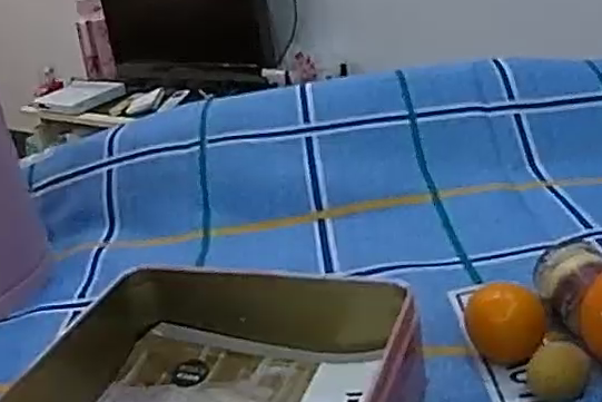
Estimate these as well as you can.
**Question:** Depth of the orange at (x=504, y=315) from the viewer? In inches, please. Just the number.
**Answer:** 11.5

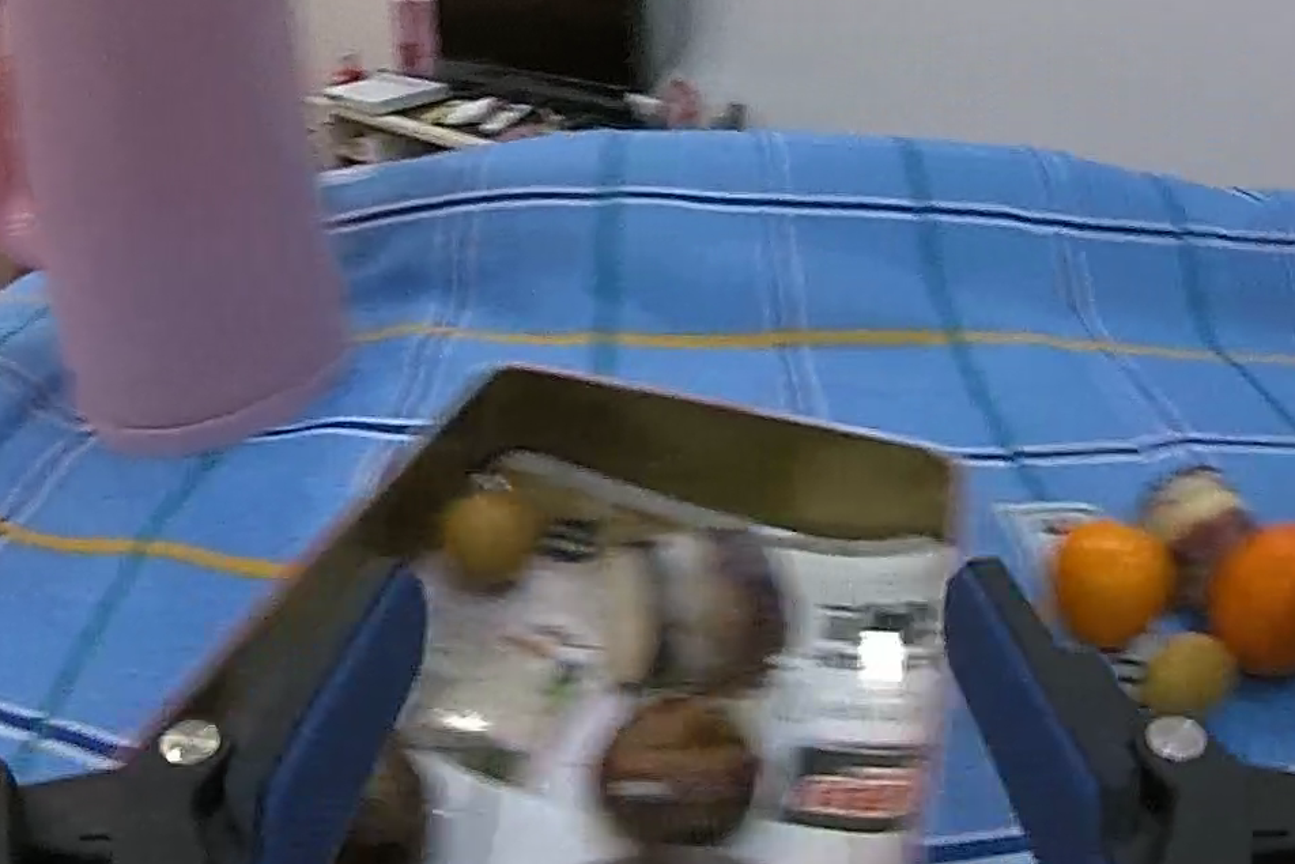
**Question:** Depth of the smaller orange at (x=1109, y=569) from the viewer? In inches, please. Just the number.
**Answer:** 8.1

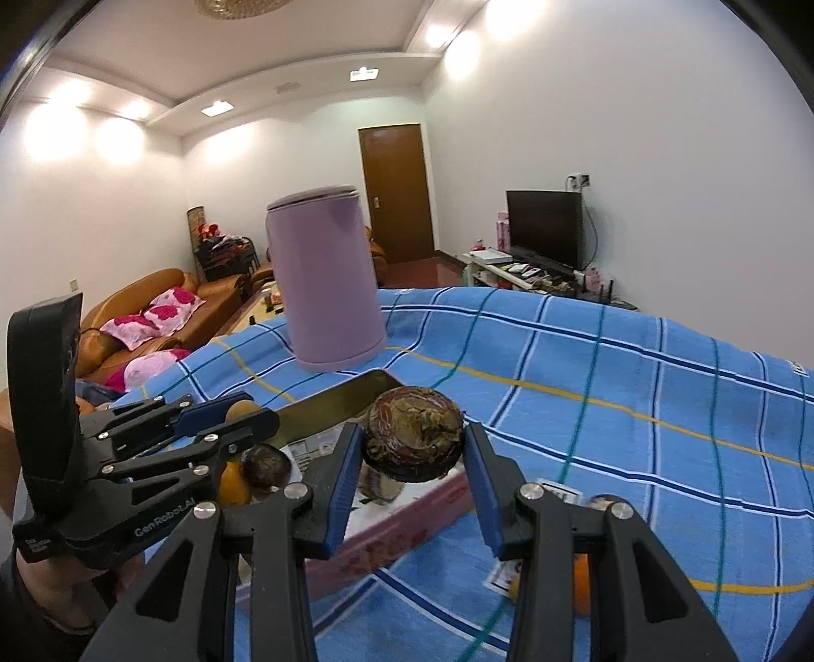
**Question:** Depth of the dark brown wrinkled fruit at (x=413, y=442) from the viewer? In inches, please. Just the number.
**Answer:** 4.2

